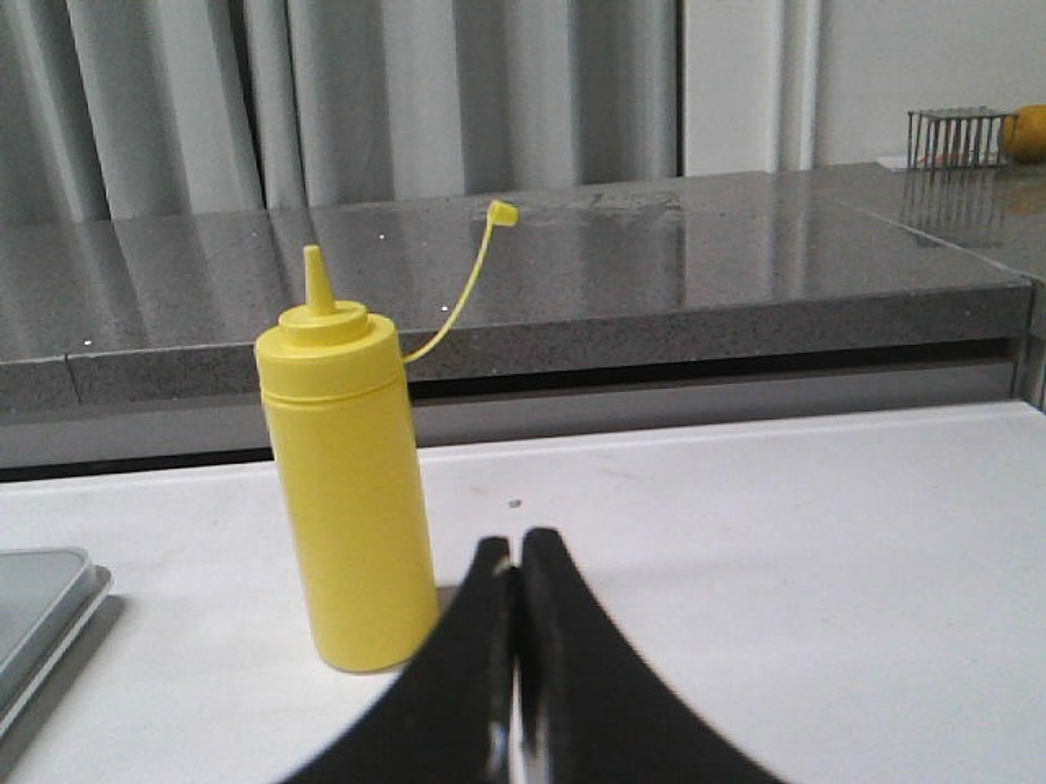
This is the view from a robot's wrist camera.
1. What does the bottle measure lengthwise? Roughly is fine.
20 centimeters
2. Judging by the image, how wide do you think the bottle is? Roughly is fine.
6 centimeters
